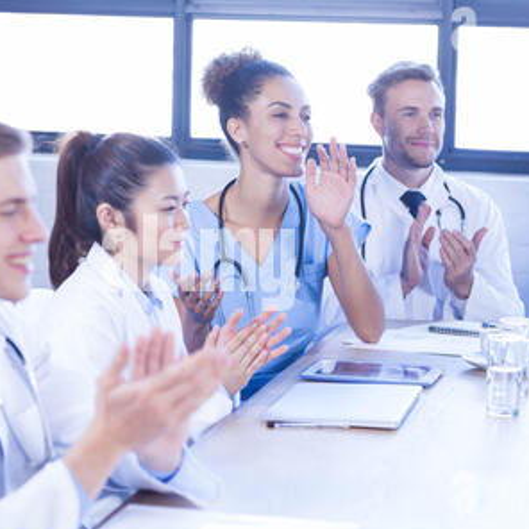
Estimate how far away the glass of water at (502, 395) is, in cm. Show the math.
Edges: (504, 365), (504, 419)
Real span ≈ 9.8 cm
Span in pixels = 419 − 365 = 54 px
Focal length ≈ 1140 px
Depth = focal length × real span / span in pixels = 1140 × 9.8 / 54 = 206.9 cm
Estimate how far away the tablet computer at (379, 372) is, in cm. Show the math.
Edges: (306, 369), (441, 377)
Real span ≈ 27.8 cm
Span in pixels = √((441 − 306)² + (377 − 369)²) = 135 px
Depth = focal length × real span / span in pixels = 1140 × 27.8 / 135 = 234.8 cm
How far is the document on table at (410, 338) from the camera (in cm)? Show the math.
Edges: (349, 334), (479, 343)
Real span ≈ 32.2 cm
Span in pixels = √((479 − 349)² + (343 − 334)²) = 130 px
Depth = focal length × real span / span in pixels = 1140 × 32.2 / 130 = 282.4 cm
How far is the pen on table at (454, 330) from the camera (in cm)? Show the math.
Edges: (428, 328), (480, 331)
Real span ≈ 13.4 cm
Span in pixels = √((480 − 428)² + (331 − 328)²) = 52 px
Depth = focal length × real span / span in pixels = 1140 × 13.4 / 52 = 293.8 cm
